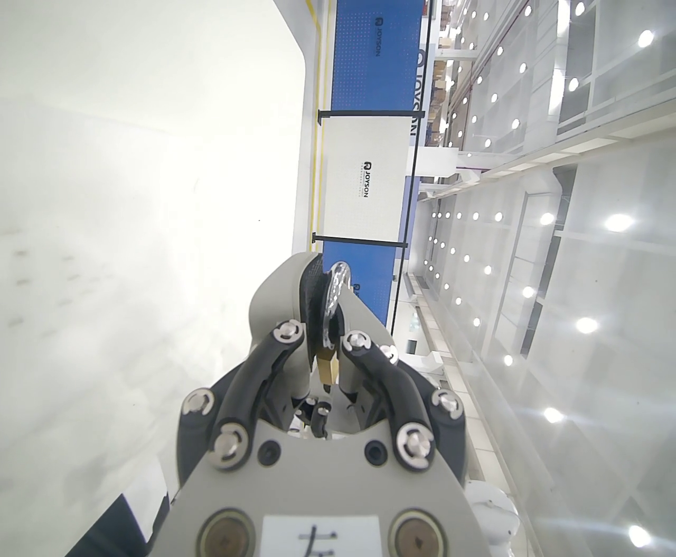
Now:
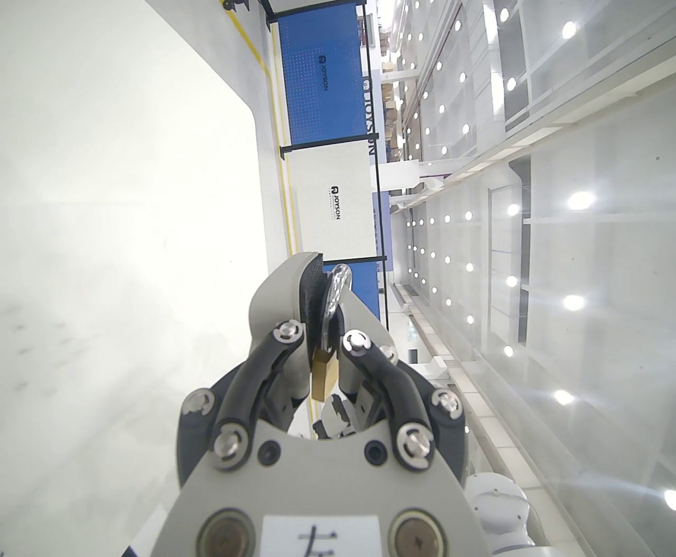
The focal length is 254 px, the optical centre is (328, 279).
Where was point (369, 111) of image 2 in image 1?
[418, 87]
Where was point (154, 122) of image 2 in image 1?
[201, 42]
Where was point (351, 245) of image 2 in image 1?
[373, 226]
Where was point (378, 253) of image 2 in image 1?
[399, 239]
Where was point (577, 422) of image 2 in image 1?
[561, 442]
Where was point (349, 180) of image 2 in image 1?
[383, 158]
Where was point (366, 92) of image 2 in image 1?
[419, 66]
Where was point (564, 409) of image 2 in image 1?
[551, 426]
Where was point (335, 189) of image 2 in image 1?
[367, 164]
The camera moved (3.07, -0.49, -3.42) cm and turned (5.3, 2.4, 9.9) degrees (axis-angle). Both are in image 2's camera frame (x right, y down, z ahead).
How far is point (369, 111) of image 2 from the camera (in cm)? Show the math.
In image 1: (418, 87)
Lens distortion: too large to triangulate
Estimated depth ≈ 263.2 cm
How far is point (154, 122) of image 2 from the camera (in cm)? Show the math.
In image 1: (201, 42)
Lens distortion: too large to triangulate
Estimated depth ≈ 29.1 cm
